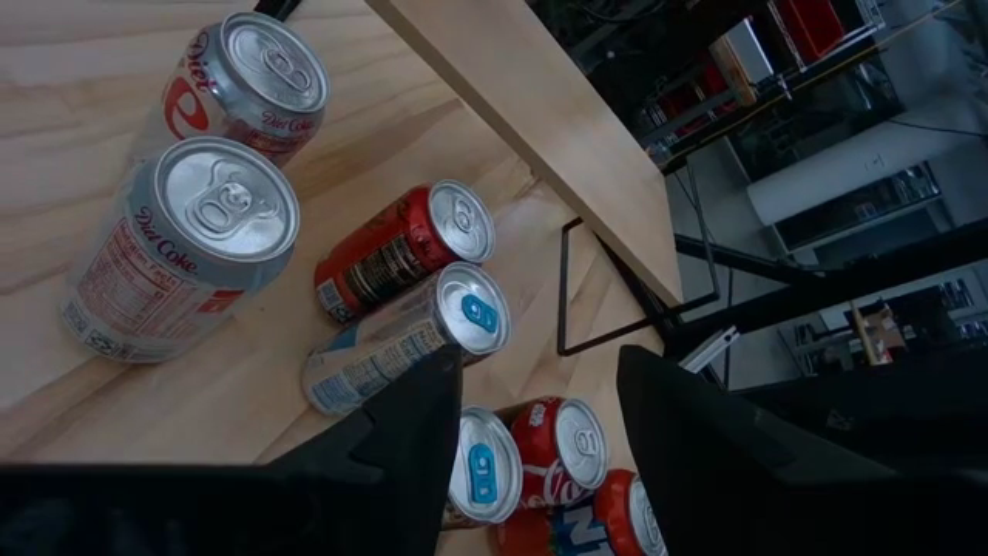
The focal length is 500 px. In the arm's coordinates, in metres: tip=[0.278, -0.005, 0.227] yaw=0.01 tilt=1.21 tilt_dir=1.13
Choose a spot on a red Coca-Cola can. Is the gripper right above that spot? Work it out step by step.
Red Coca-Cola can: at (558, 431)
Going straight down, the gripper lands at: (143, 523)
Error right in the image ≈ 0.158 m
Error up in the image ≈ 0.058 m
Image right, in the arm's axes = (cos(yaw), sin(yaw)) = (cos(0.01), sin(0.01)) = (1.000, 0.010)
Image up, in the arm's axes = (-sin(yaw), cos(yaw)) = (-0.010, 1.000)
Move = error right × image right + error up × image up = 0.158 × (1.000, 0.010) + 0.058 × (-0.010, 1.000) = (0.157, 0.060) m
Target = tip + move = (0.278, -0.005) + (0.157, 0.060) = (0.435, 0.055) m
Length of the move = √(0.157² + 0.060²) = 0.168 m
Lined up (within 0.02 m)? 0.168 ≥ 0.02, so no
